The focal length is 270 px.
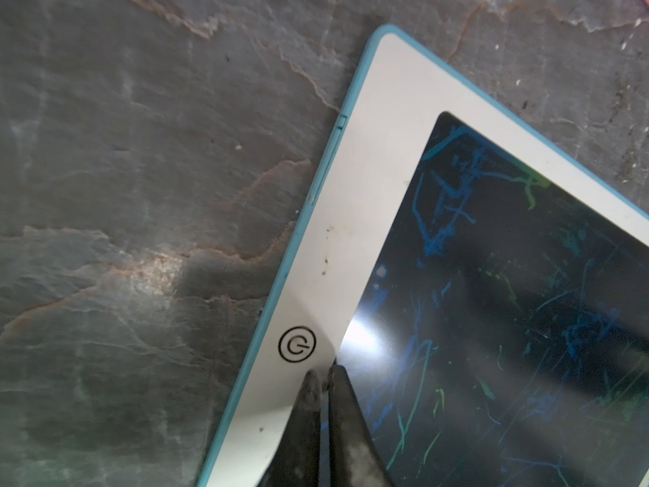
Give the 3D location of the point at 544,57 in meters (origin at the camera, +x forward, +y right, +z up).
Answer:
(0.095, 0.079, 0.062)

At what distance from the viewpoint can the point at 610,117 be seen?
108mm

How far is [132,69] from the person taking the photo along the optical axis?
68 millimetres

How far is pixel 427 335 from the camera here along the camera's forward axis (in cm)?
10.5

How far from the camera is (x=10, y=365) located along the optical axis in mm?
76

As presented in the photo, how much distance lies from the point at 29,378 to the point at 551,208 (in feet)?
0.59

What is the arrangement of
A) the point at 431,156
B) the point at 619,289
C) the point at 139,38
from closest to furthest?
the point at 139,38 → the point at 431,156 → the point at 619,289

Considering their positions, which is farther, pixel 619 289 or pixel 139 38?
pixel 619 289

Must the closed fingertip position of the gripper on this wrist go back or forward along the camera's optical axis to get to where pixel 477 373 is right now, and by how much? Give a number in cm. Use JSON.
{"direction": "forward", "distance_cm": 1.9}

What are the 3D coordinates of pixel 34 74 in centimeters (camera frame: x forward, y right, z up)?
(6.3, -6.9, 3.8)

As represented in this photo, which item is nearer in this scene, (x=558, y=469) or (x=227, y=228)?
(x=227, y=228)

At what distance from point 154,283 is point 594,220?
0.17 metres

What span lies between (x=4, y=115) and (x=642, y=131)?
0.713 ft

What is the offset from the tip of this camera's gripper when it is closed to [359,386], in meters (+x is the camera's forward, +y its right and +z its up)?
(0.006, 0.013, -0.002)

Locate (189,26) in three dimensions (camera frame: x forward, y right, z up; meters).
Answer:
(0.068, -0.035, 0.052)

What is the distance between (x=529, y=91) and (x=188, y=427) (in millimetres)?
162

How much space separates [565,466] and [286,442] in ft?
0.56

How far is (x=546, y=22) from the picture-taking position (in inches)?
3.63

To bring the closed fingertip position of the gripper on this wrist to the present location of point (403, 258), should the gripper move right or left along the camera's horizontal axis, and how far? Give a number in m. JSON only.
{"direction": "right", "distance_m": 0.028}

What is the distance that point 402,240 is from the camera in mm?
93

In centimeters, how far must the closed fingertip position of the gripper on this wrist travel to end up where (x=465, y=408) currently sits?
6.7

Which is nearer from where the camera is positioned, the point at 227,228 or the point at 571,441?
the point at 227,228

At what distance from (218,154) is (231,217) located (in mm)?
17

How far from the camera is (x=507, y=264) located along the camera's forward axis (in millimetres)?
107

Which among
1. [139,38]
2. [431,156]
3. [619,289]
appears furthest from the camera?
[619,289]

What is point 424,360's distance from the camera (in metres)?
0.11

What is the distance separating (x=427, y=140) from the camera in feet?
0.29
